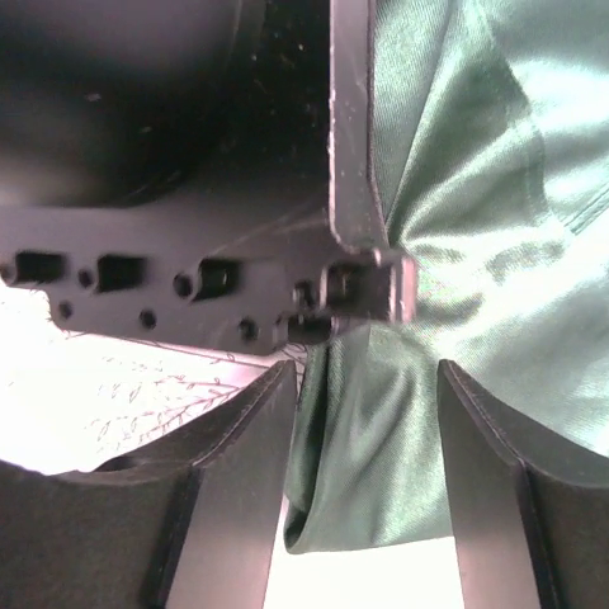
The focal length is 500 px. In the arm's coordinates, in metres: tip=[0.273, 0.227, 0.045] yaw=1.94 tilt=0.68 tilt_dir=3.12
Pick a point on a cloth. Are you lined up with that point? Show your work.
Cloth: pixel (575, 152)
Going straight down, the gripper lands at: (341, 341)
Gap right in the picture ~ 0.092 m
Gap up in the picture ~ 0.066 m
Picture right, in the arm's axes = (cos(yaw), sin(yaw)) = (cos(1.94), sin(1.94)) = (-0.361, 0.933)
Picture up, in the arm's axes = (-sin(yaw), cos(yaw)) = (-0.933, -0.361)
Move = gap right * picture right + gap up * picture up = 0.092 * (-0.361, 0.933) + 0.066 * (-0.933, -0.361) = (-0.095, 0.062) m
Target = tip + move = (0.273, 0.227) + (-0.095, 0.062) = (0.178, 0.289) m
Length of the move = sqrt((-0.095)**2 + 0.062**2) = 0.113 m
Lined up (within 0.02 m)? 0.113 >= 0.02, so no
